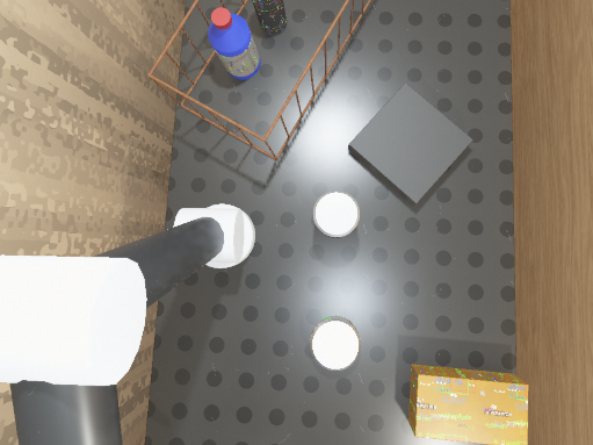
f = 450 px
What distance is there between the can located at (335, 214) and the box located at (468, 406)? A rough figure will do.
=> The distance is about 36 centimeters.
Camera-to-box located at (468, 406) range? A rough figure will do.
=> About 72 centimeters.
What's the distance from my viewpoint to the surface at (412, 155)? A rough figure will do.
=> The depth is 76 centimeters.
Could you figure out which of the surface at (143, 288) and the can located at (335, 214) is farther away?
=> The can located at (335, 214) is more distant.
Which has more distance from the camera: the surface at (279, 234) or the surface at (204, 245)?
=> It would be the surface at (279, 234).
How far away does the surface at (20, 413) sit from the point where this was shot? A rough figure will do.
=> Roughly 32 centimeters from the viewpoint.
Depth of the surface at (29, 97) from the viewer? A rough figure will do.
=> I'd estimate 64 centimeters.
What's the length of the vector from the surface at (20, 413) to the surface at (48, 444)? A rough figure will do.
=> It comes to 3 centimeters.
